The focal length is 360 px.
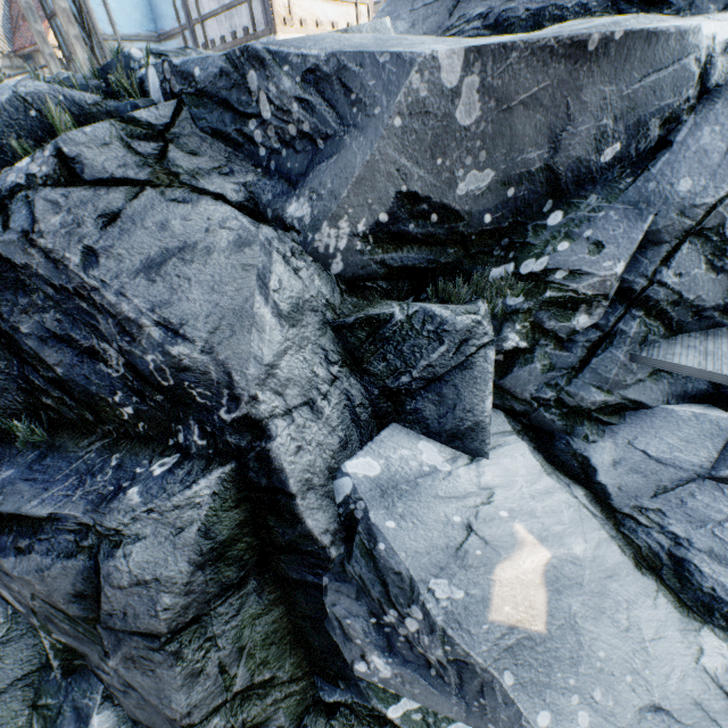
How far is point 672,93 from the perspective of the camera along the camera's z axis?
352 centimetres

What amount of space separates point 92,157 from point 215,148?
43.8 inches

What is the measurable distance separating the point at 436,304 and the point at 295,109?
2.30m

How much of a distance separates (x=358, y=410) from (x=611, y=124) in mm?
3846

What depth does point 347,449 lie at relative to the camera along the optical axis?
397cm

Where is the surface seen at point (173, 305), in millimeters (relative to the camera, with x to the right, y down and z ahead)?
(-1741, -535, 3326)

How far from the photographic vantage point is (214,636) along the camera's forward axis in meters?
3.86

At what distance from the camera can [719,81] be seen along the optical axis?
3609mm

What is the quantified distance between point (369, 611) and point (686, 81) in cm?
607

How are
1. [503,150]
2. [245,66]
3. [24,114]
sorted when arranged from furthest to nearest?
[24,114] → [503,150] → [245,66]

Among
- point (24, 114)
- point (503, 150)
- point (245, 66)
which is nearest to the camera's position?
point (245, 66)

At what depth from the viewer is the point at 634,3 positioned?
13.1 ft

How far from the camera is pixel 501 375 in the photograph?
15.1 feet

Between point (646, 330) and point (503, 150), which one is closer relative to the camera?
point (503, 150)

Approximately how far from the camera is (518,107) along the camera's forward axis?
10.9 feet

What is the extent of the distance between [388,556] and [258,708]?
3.11 meters

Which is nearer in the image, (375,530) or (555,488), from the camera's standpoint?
(375,530)

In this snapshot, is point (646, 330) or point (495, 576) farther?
point (646, 330)

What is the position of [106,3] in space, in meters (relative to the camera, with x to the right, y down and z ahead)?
(-6.23, -8.70, 8.80)

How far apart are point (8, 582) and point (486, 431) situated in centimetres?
572

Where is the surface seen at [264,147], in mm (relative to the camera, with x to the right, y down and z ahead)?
(-974, -2120, 3561)

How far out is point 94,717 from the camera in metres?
4.53

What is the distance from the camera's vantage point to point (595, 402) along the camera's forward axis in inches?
178
